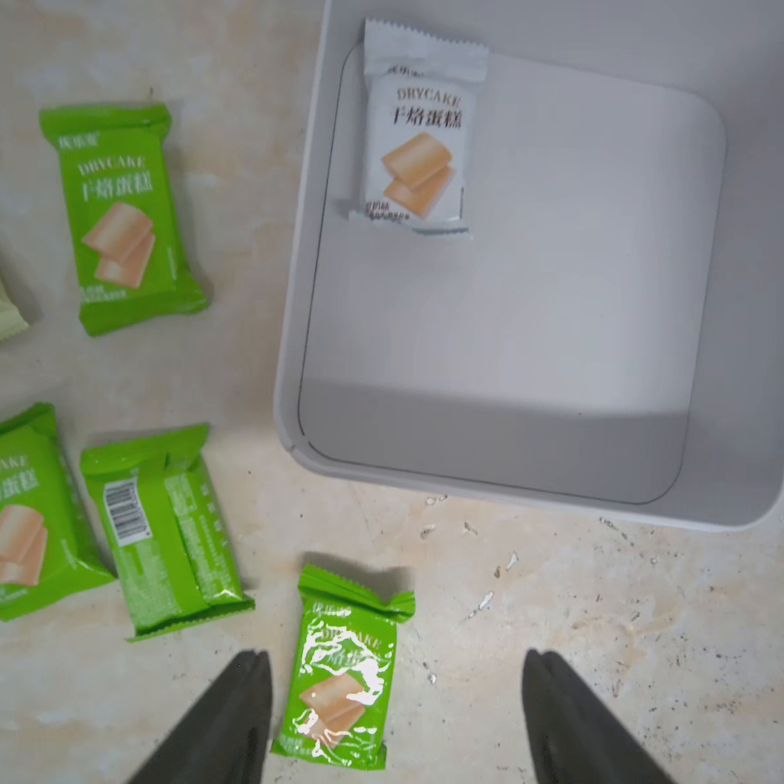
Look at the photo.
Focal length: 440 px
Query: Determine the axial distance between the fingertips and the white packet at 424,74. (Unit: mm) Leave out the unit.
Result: 169
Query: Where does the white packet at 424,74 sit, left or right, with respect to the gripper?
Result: right
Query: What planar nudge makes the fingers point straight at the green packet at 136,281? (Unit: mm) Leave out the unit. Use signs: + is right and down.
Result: -102, -49
